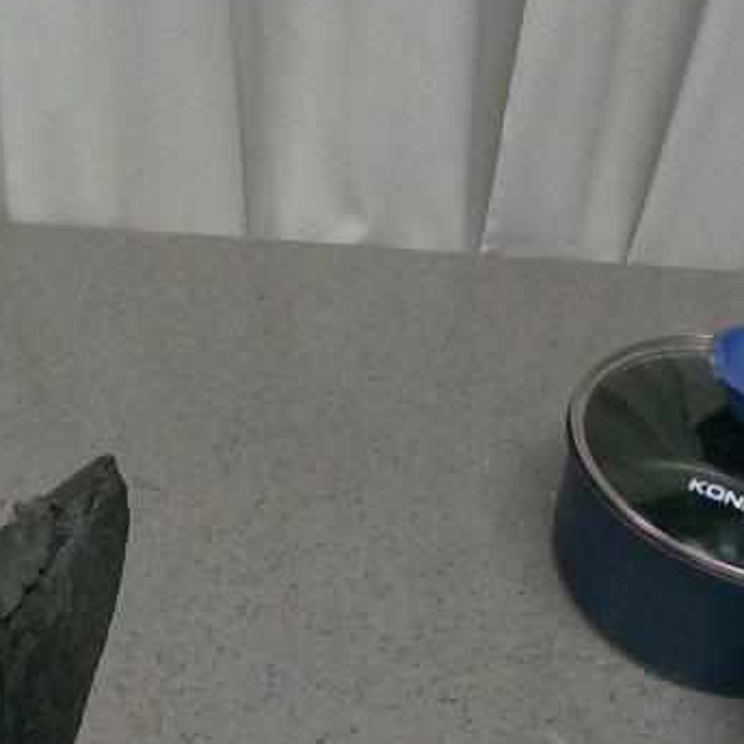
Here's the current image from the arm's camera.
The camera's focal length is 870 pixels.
up-down alignment to the pot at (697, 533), tool frame: Down: 0.184 m.
sideways offset of the pot from fingertips: Right: 0.113 m.
axial distance tip to the pot: 0.189 m.
